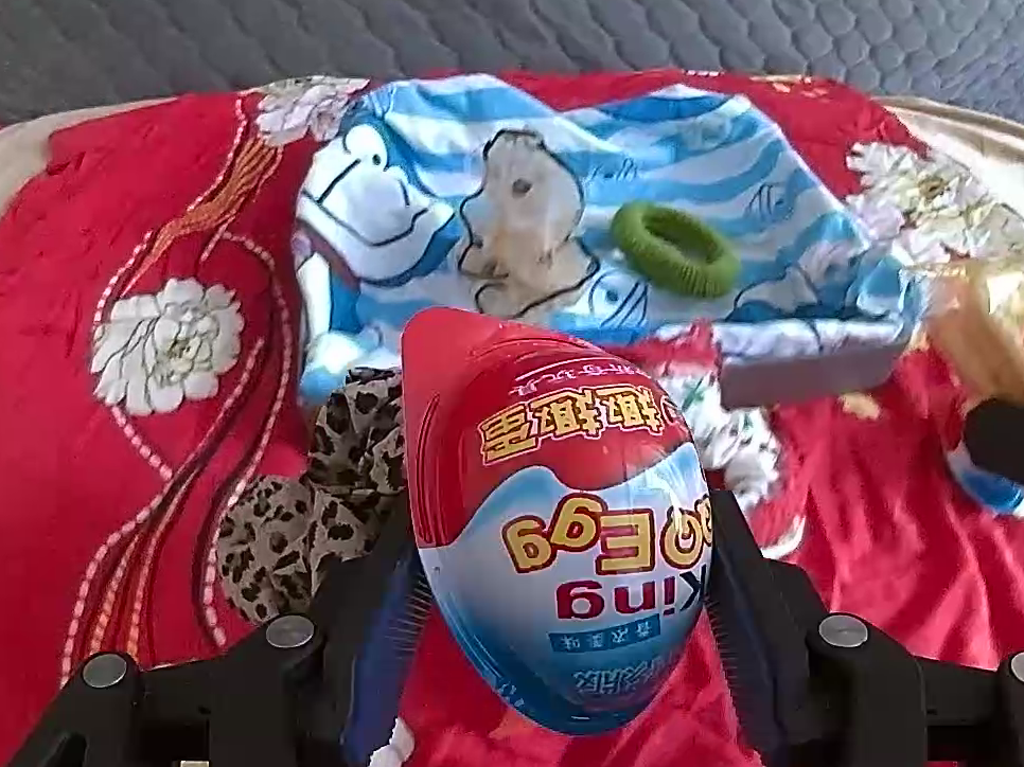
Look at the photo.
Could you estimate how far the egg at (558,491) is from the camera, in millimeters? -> 89 mm
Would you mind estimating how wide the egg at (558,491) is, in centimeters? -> 5 cm
